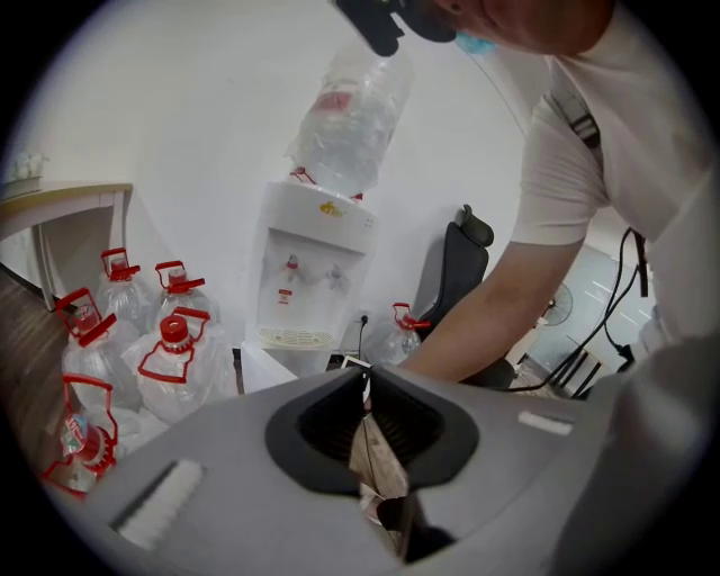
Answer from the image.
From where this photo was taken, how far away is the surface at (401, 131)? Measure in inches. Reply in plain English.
The range from the camera to the surface at (401, 131) is 22.4 inches.
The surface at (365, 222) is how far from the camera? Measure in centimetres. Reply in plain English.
From the viewpoint of this photo, the surface at (365, 222) is 40.0 centimetres away.
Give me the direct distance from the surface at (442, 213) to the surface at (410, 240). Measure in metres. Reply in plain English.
The segment joining the surface at (442, 213) and the surface at (410, 240) has a length of 0.255 metres.
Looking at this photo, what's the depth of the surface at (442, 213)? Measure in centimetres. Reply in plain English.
The distance from the camera to the surface at (442, 213) is 83.0 centimetres.
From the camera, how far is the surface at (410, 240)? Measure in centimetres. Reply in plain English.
The z-distance from the camera to the surface at (410, 240) is 82.4 centimetres.
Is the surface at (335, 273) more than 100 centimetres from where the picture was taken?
No
